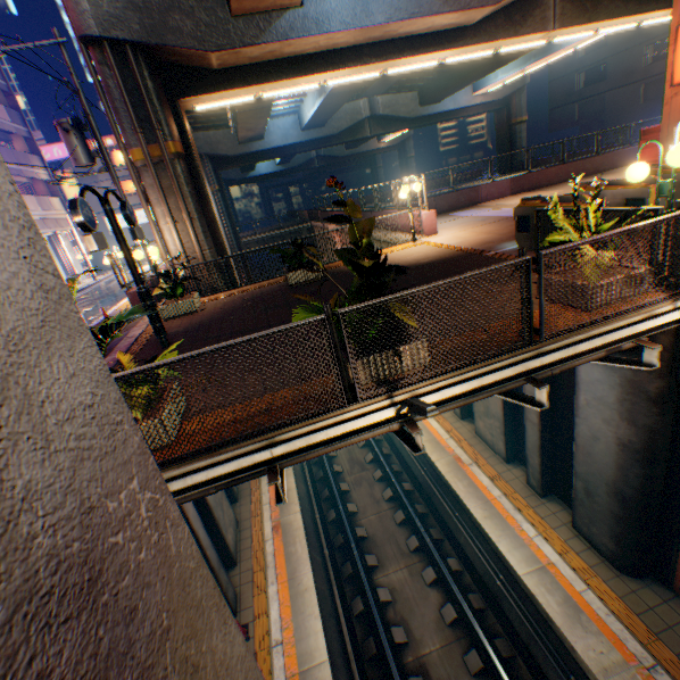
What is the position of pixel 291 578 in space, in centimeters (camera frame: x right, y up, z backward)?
(-122, -603, -929)

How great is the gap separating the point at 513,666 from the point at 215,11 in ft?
58.8

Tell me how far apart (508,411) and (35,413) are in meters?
11.0

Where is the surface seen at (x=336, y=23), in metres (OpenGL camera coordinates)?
(-0.12, 9.71, -11.01)

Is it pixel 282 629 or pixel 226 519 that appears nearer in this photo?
pixel 282 629

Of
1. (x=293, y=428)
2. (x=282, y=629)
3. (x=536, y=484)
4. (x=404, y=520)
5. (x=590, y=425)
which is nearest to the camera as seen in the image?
(x=293, y=428)

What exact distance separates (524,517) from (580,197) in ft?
25.4

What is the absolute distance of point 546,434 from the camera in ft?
29.9

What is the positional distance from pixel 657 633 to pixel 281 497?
25.4ft

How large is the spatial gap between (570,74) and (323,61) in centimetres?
4336

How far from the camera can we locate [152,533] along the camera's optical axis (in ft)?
6.72

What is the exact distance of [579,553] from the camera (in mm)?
8369

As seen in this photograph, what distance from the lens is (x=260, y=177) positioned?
5641 centimetres

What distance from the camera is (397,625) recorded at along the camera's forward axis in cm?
885

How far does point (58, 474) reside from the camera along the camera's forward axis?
1.45 metres

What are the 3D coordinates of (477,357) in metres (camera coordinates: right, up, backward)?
(1.72, -0.22, -4.57)

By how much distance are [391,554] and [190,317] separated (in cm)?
894

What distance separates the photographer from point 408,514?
11.5 metres

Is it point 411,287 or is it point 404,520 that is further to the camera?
point 404,520

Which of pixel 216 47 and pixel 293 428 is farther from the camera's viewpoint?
pixel 216 47

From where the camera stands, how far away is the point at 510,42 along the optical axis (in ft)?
46.4

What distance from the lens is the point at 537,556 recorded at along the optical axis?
851cm

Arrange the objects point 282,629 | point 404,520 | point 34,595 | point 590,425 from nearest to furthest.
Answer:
1. point 34,595
2. point 590,425
3. point 282,629
4. point 404,520
